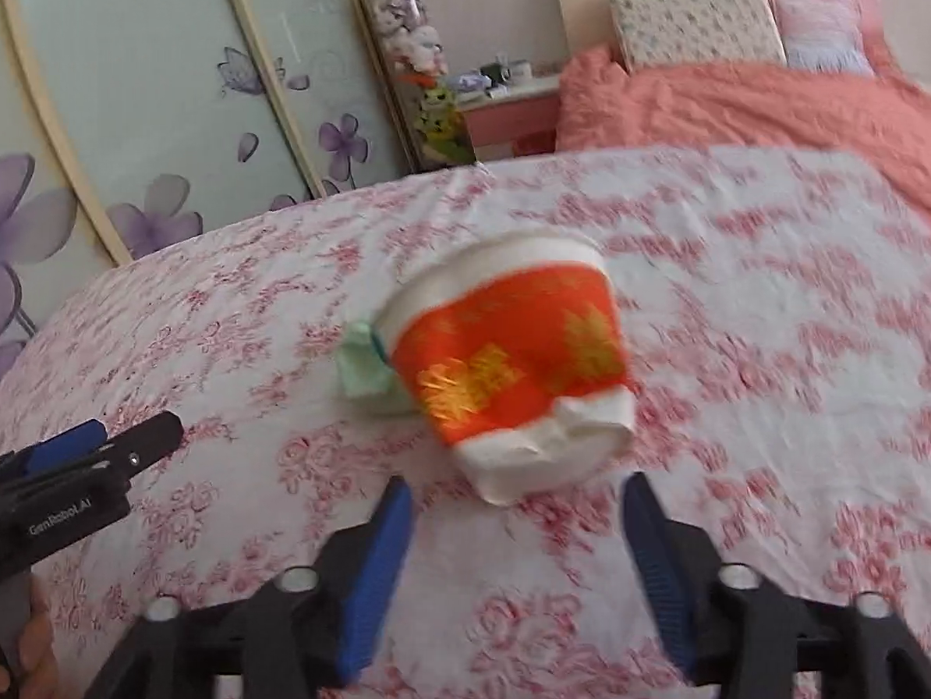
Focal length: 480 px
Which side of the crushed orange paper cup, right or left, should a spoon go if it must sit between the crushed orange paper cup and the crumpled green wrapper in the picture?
Left.
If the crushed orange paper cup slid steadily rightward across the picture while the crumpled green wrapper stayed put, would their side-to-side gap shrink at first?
No.
